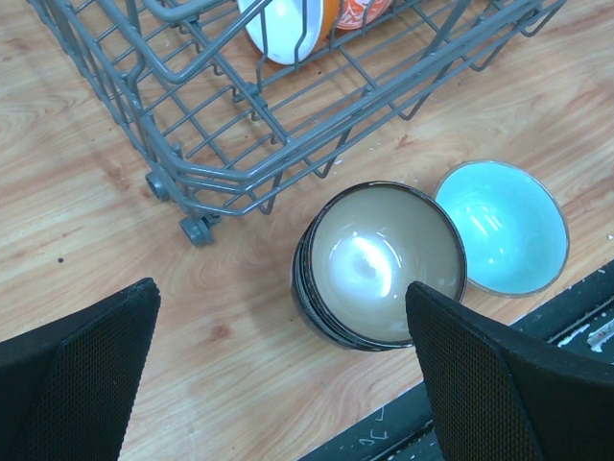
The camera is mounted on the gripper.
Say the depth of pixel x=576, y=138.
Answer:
~47.3cm
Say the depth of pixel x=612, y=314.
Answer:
~40.8cm
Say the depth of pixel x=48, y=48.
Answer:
~39.9cm
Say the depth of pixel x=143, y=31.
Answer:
~42.0cm
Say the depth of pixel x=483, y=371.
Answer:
~9.3cm
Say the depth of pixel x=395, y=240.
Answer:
~32.1cm
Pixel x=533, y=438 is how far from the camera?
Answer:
~7.5cm
